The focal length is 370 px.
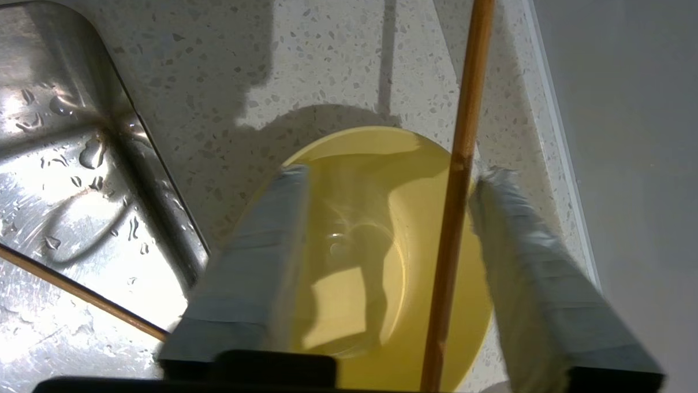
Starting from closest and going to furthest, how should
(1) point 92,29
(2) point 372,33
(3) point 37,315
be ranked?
(1) point 92,29 → (2) point 372,33 → (3) point 37,315

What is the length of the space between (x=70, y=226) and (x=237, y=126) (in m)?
0.212

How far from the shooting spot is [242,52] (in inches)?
6.56

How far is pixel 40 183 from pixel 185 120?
217mm

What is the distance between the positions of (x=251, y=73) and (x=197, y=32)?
26 mm

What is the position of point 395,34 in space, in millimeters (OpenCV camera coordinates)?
(25, -87, 201)

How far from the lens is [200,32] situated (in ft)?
0.522

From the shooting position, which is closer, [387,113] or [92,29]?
[92,29]

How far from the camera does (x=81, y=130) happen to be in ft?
0.967

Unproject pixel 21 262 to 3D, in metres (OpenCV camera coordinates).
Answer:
(-0.241, 0.049, 0.275)

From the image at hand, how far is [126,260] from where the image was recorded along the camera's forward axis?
1.005ft

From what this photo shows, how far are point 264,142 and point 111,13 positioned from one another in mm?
75

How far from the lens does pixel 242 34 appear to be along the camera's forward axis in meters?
0.167

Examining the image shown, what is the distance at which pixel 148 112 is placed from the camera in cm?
15.2

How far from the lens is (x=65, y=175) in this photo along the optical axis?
29.6 centimetres

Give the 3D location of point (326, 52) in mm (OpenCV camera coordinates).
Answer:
(-11, -71, 184)

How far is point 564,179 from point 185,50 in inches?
8.35

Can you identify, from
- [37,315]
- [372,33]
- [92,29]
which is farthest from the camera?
[37,315]

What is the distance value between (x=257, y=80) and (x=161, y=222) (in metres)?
0.206

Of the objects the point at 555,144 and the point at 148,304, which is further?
the point at 148,304

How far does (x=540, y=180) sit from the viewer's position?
21.7cm

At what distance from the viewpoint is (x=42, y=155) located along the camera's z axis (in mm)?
296

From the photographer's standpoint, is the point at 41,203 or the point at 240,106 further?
the point at 41,203
